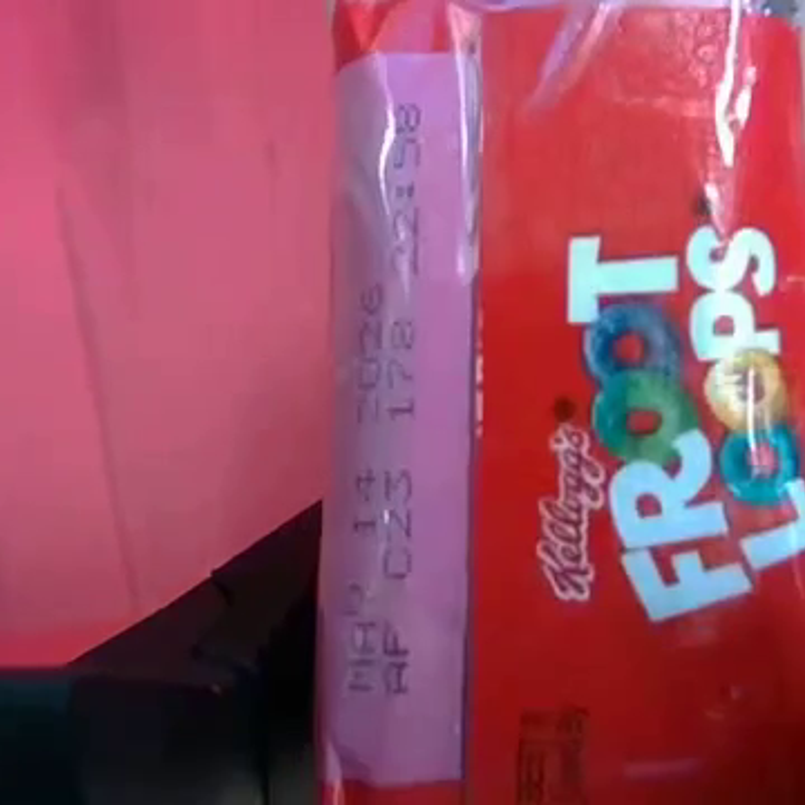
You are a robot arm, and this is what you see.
The distance separating the red cereal box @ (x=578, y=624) from the fingertips is 0.056 metres.
